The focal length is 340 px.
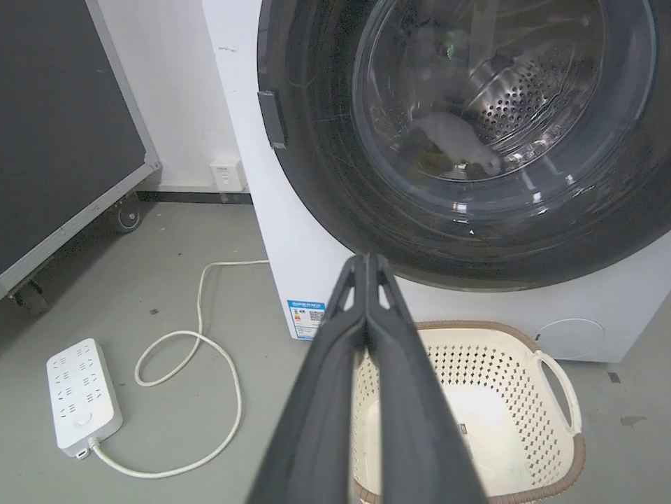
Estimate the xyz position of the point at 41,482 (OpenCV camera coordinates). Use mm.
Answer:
(-480, 377, 580)

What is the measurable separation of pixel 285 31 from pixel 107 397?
0.689 m

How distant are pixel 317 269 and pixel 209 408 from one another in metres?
0.334

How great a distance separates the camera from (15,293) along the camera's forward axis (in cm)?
83.6

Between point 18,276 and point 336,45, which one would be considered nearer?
point 336,45

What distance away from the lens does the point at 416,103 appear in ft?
1.327

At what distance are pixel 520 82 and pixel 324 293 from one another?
0.418 m

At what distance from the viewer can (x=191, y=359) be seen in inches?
28.87

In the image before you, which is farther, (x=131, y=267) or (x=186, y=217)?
(x=186, y=217)

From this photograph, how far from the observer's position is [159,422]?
0.637m

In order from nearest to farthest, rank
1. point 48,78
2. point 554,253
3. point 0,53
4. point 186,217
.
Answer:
point 554,253, point 0,53, point 48,78, point 186,217

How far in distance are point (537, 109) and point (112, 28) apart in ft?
3.604

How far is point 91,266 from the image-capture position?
105.0 cm

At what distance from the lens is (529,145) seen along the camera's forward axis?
40.1 cm

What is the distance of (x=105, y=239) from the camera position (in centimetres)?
115.9

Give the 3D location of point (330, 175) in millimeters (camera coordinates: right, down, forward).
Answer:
(-6, -93, 417)

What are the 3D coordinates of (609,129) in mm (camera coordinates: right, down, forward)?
(314, -141, 350)

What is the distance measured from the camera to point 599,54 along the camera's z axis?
1.042 feet

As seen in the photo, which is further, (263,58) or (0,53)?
(0,53)

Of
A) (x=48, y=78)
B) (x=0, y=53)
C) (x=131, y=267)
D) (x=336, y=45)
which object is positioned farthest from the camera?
(x=131, y=267)

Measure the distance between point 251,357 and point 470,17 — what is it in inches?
26.49

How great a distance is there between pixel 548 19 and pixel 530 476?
1.892ft

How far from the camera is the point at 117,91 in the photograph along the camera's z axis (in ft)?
3.283
